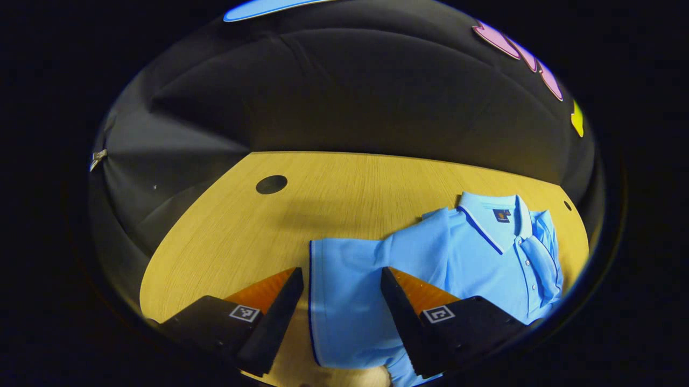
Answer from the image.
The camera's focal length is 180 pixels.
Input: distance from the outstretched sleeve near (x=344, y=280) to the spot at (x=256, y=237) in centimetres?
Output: 10.2
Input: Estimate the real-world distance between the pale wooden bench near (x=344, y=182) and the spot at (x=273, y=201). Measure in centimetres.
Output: 9.7
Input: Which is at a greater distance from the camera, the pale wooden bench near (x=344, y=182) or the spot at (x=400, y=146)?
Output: spot at (x=400, y=146)
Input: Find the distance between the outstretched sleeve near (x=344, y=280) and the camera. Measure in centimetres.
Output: 12.3
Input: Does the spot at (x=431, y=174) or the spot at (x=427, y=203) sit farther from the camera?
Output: spot at (x=431, y=174)
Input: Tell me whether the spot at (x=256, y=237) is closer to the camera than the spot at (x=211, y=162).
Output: Yes
